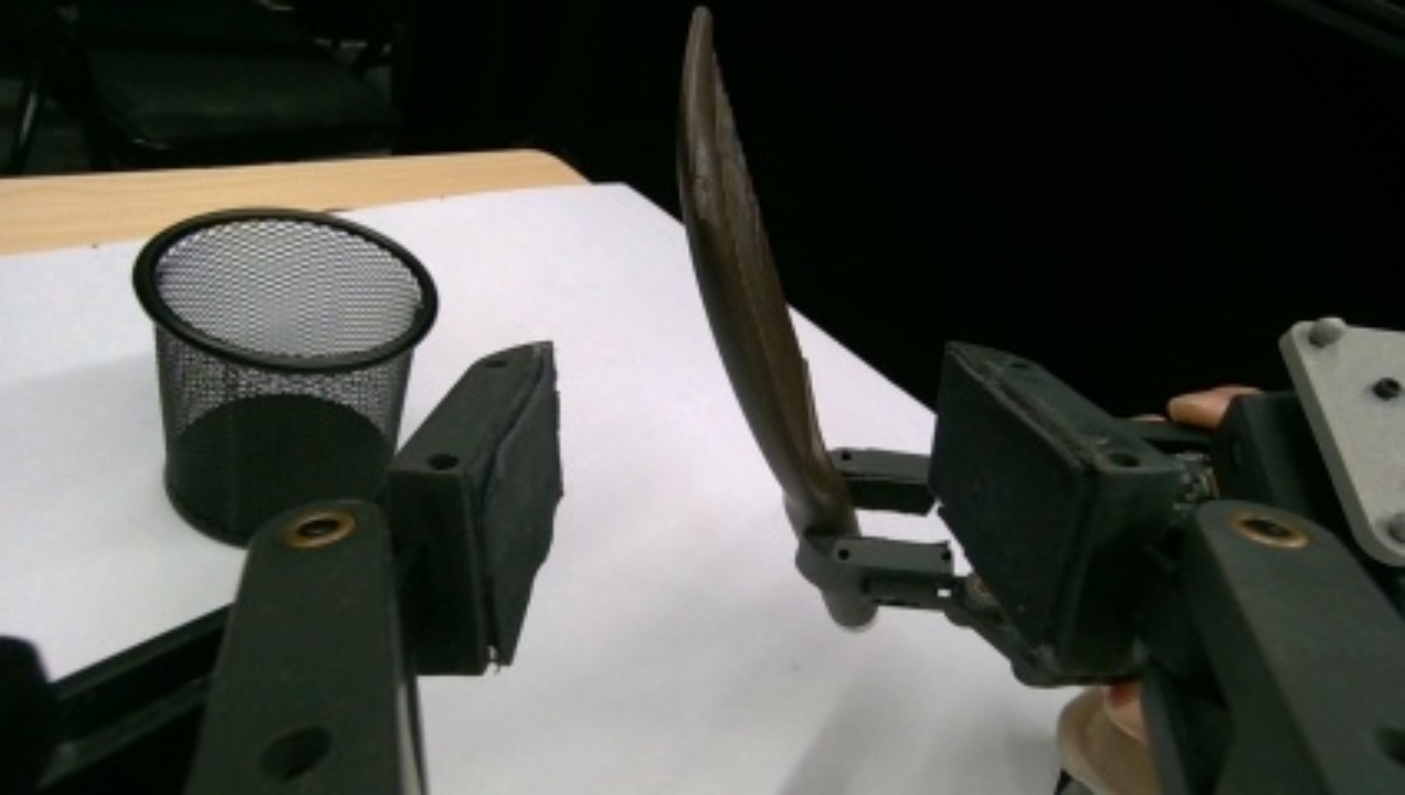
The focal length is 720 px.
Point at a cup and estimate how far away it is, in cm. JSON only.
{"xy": [289, 299], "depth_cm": 27.4}
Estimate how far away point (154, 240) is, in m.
0.227
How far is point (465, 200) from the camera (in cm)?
51.3
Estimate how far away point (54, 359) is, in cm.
29.7
